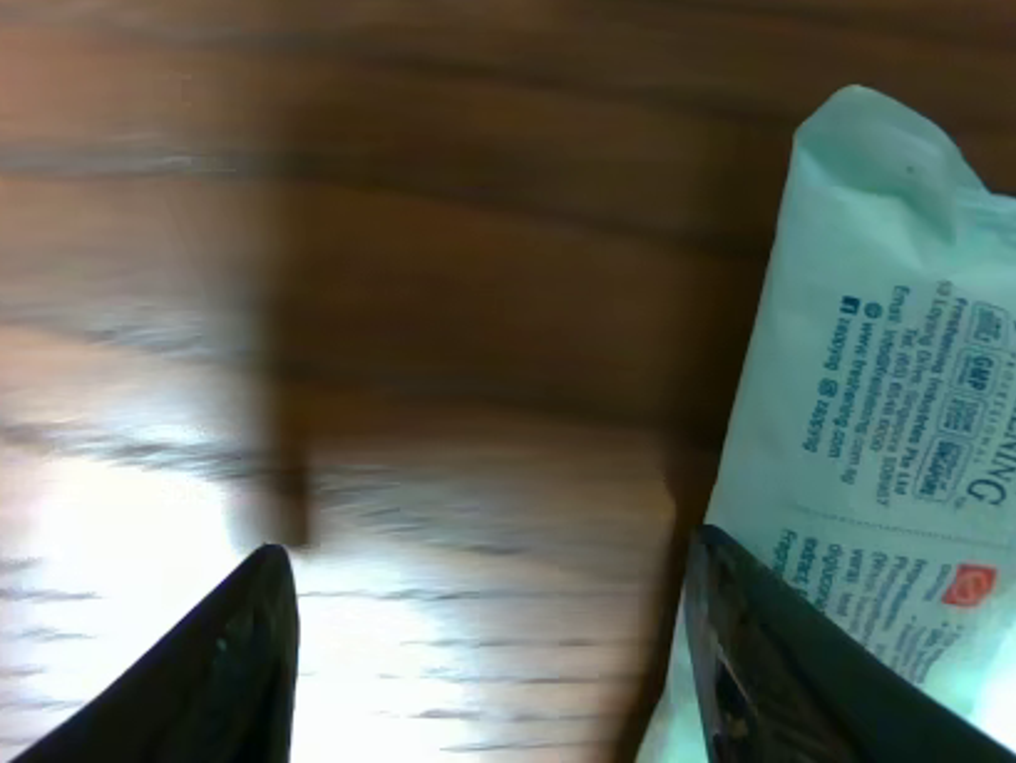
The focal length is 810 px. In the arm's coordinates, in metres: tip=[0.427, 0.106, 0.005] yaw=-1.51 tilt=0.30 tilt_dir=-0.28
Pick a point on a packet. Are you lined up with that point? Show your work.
Packet: pixel (994, 403)
Going straight down, the gripper lands at: (460, 553)
Gap right in the image ≈ 0.065 m
Gap up in the image ≈ 0.023 m
Image right, in the arm's axes = (cos(yaw), sin(yaw)) = (cos(-1.51), sin(-1.51)) = (0.061, -0.998)
Image up, in the arm's axes = (-sin(yaw), cos(yaw)) = (0.998, 0.061)
Move = gap right × image right + gap up × image up = 0.065 × (0.061, -0.998) + 0.023 × (0.998, 0.061) = (0.027, -0.063) m
New position = tip + move = (0.427, 0.106) + (0.027, -0.063) = (0.454, 0.043) m
Length of the move = √(0.027² + (-0.063)²) = 0.069 m
Lined up (within 0.02 m)? 0.069 ≥ 0.02, so no
